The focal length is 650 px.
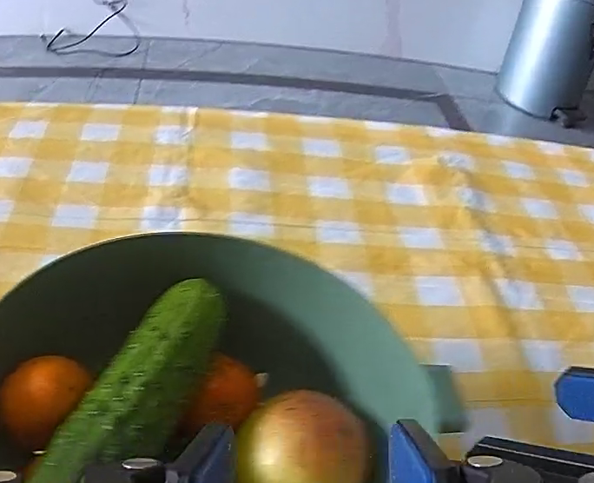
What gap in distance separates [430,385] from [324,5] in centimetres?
158.1

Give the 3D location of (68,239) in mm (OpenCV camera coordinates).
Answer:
(-155, -3, 421)

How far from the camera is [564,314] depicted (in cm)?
43.7

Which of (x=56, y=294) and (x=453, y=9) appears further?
(x=453, y=9)

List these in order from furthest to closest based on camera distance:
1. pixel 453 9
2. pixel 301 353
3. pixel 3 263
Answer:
pixel 453 9
pixel 3 263
pixel 301 353

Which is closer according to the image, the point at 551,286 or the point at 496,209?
the point at 551,286

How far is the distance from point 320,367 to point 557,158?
42.0 cm

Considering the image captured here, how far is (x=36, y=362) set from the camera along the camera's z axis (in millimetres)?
259

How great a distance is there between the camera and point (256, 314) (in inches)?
13.00

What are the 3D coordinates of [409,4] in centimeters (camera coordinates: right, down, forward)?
(30.8, -66.0, 170.3)

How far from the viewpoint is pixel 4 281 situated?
14.94 inches

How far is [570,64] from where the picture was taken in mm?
1577

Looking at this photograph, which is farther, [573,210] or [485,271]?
[573,210]

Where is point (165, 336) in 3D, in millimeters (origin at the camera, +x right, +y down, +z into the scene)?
(-57, 40, 273)

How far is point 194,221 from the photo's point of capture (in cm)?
45.0

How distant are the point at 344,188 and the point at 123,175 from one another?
6.82 inches

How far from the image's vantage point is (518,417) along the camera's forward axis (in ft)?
1.176

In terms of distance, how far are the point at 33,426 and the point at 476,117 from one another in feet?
5.014

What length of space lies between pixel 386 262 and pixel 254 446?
216 mm

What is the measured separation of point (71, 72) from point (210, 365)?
1359mm

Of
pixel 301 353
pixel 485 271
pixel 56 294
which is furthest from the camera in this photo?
pixel 485 271

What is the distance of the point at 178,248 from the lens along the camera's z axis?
12.44 inches

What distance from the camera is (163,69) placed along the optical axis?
153.5 cm
